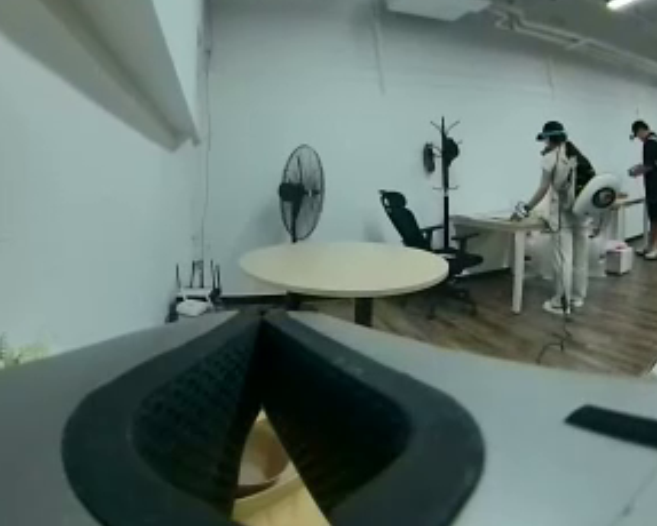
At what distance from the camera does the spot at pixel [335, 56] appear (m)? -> 2.92
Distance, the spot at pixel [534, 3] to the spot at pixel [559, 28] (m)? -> 0.42
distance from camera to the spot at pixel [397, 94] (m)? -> 3.21
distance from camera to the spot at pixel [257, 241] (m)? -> 3.08
